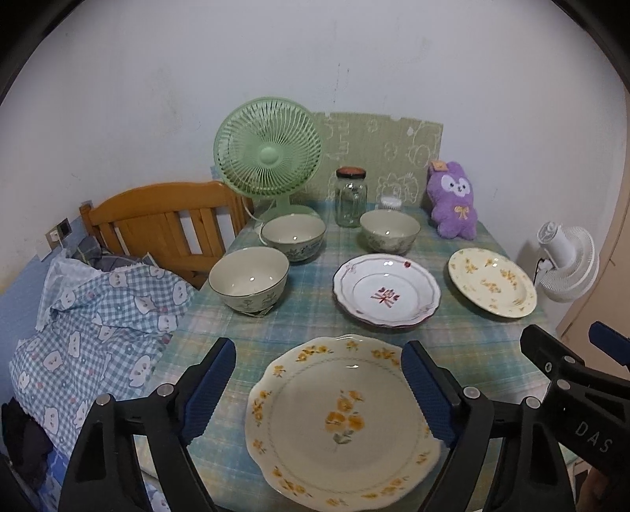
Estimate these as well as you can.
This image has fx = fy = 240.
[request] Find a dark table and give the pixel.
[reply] I can't spot any dark table.
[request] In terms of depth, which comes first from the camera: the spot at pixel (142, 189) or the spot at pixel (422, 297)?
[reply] The spot at pixel (422, 297).
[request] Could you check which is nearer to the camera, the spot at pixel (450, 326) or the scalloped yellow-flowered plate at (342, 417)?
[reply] the scalloped yellow-flowered plate at (342, 417)
